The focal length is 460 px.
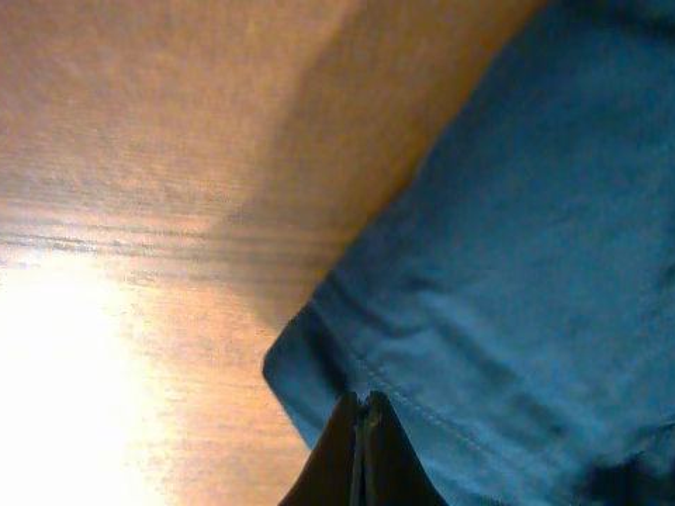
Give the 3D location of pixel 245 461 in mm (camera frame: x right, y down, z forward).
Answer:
(-53, 120, 266)

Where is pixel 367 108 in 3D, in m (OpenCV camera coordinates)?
(0.013, -0.059, 0.188)

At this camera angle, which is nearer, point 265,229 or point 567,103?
point 567,103

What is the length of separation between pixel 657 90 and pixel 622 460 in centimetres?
19.3

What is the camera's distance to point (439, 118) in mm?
189

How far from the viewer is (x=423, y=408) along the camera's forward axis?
0.228 meters

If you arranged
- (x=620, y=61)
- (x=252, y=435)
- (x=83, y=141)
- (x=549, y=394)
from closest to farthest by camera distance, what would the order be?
(x=620, y=61) < (x=83, y=141) < (x=549, y=394) < (x=252, y=435)

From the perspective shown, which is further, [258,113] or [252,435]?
[252,435]

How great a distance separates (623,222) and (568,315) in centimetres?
5.0

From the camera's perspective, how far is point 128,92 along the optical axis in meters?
0.187

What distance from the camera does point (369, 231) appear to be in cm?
20.8

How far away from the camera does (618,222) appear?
0.635 feet

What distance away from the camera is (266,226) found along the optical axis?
209 millimetres

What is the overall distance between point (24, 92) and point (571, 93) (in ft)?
0.713

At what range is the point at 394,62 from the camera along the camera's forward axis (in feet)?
0.592

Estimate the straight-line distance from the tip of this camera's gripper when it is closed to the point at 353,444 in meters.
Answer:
0.025

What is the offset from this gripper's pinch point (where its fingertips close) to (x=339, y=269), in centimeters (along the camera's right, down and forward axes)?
(-0.4, -2.6, 12.0)

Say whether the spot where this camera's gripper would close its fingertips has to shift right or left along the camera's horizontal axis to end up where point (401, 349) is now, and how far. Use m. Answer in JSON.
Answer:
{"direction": "right", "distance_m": 0.026}

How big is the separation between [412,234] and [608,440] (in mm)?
158

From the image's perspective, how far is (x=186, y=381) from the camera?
243 mm

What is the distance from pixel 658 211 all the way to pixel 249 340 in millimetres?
200

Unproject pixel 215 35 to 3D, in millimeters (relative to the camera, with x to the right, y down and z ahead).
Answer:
(-46, -83, 178)

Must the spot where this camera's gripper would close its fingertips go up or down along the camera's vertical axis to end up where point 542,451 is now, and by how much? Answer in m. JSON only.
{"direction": "down", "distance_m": 0.072}

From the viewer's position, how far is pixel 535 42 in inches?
6.76

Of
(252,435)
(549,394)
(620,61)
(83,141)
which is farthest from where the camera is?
(252,435)

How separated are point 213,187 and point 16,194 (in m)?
0.084
